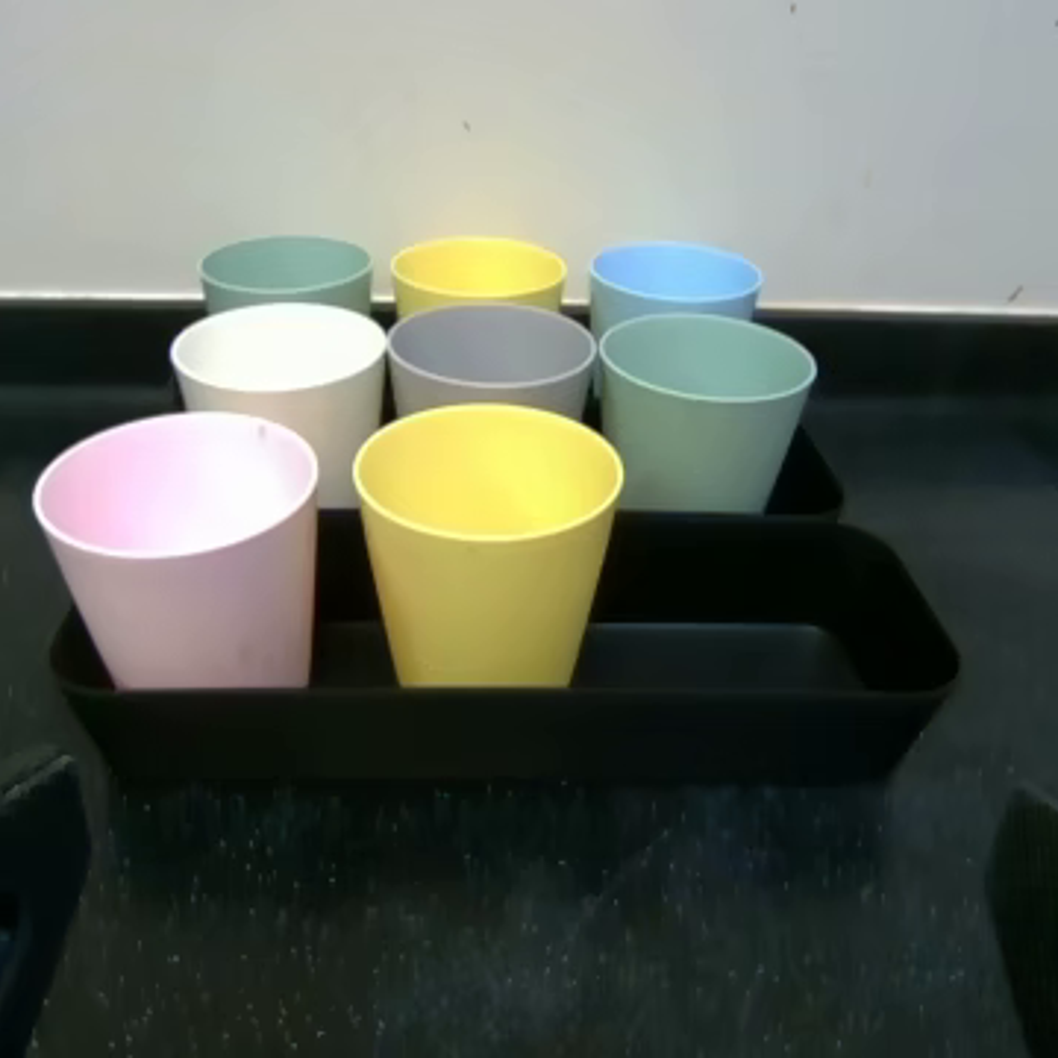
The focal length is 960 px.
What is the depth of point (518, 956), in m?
0.246
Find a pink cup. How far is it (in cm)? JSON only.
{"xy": [177, 498], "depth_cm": 29.8}
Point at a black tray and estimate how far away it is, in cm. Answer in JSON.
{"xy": [797, 659], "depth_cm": 34.5}
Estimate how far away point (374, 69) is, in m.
0.450
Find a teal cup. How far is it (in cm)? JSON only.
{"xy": [753, 368], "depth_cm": 38.8}
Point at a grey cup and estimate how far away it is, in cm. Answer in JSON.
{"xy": [480, 354], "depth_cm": 38.5}
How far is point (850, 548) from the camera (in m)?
0.338
